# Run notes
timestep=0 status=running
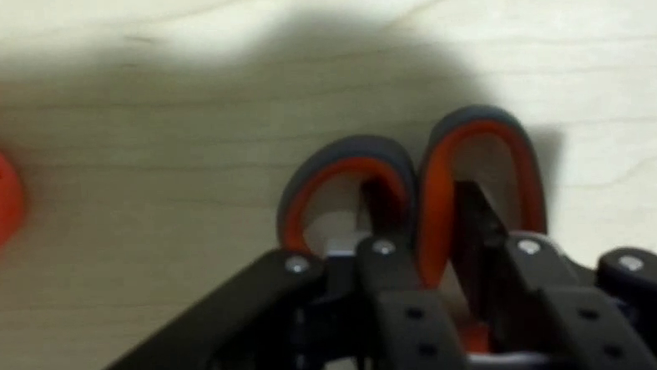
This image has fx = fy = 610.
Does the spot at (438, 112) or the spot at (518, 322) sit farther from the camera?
spot at (438, 112)

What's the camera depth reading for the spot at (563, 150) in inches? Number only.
6.7

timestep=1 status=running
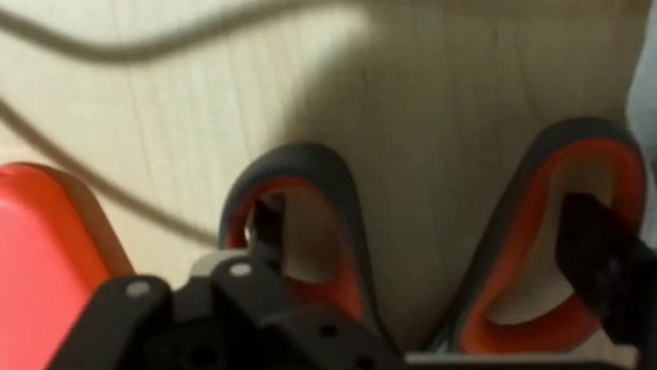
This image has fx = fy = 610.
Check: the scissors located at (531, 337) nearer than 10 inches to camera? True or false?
true

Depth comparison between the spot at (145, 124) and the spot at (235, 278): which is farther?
spot at (145, 124)

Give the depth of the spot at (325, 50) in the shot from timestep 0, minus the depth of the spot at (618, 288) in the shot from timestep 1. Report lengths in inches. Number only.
1.0

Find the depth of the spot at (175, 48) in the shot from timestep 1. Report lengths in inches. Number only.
6.0

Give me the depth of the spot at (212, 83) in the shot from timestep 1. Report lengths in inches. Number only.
6.2

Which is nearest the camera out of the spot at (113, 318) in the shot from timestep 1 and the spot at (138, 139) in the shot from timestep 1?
spot at (113, 318) in the shot from timestep 1

